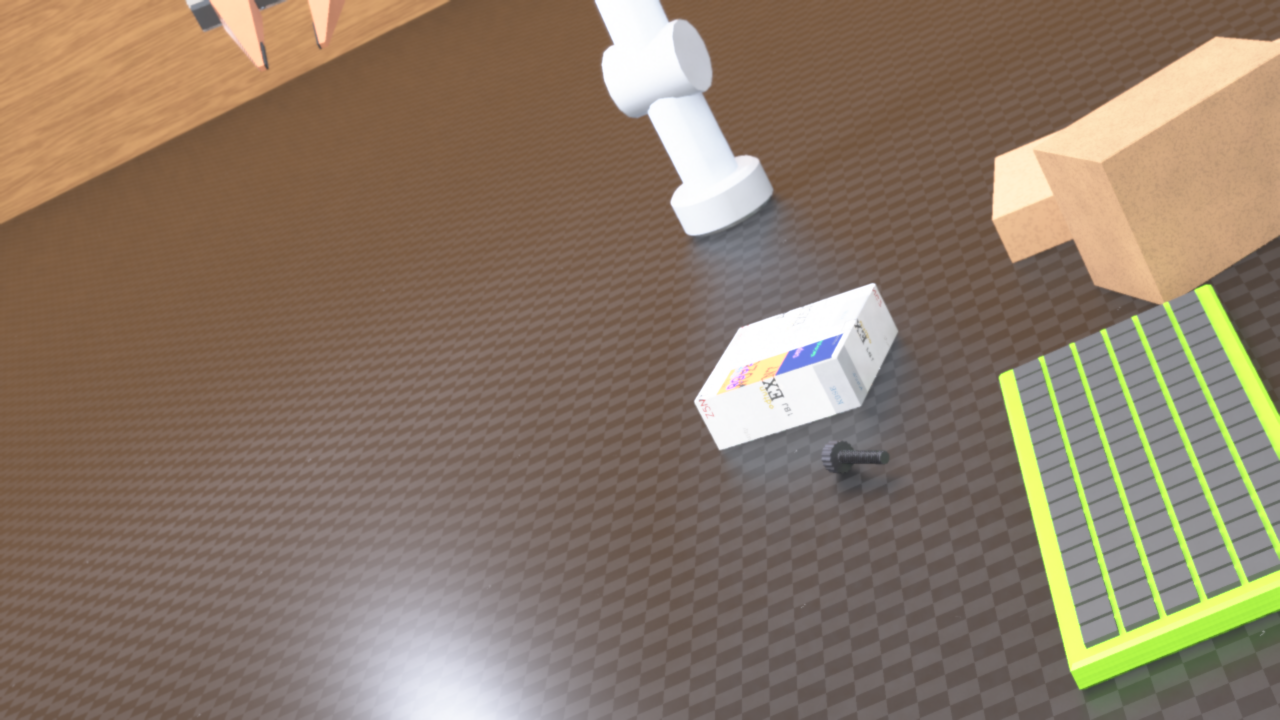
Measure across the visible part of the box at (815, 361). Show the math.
Real size ≈ 14.0 cm
Edges: (695, 402), (895, 335)
Size in the image = sqrt((895 - 695)^2 + (402 - 335)^2) = 211 px
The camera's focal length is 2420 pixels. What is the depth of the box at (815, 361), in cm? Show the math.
Depth = focal length * real size / size in the image = 2420 * 14.0 / 211 = 160.6 cm
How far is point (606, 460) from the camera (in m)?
1.62
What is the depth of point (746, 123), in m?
2.26
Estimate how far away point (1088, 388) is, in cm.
131.7
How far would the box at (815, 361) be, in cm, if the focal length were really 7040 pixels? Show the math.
Depth = focal length * real size / size in the image = 7040 * 14.0 / 211 = 467.1 cm
